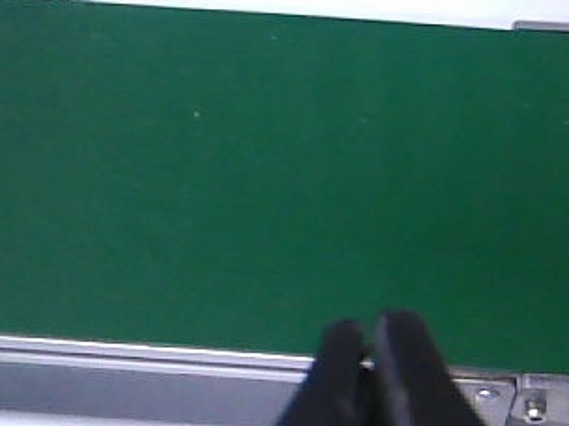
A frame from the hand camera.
Which is further off, the spot at pixel [317, 421] or the spot at pixel [519, 114]? The spot at pixel [519, 114] is farther.
What's the depth of the spot at pixel [4, 150] in this frame? Looks like 349 millimeters.
Which lies at a shorter distance from the camera: the spot at pixel [32, 129] or the spot at pixel [523, 369]? The spot at pixel [523, 369], by the look of it.
Camera distance of the spot at pixel [334, 148]? It's about 341 millimeters away.
depth of the spot at pixel [343, 38] 368 millimeters or so.
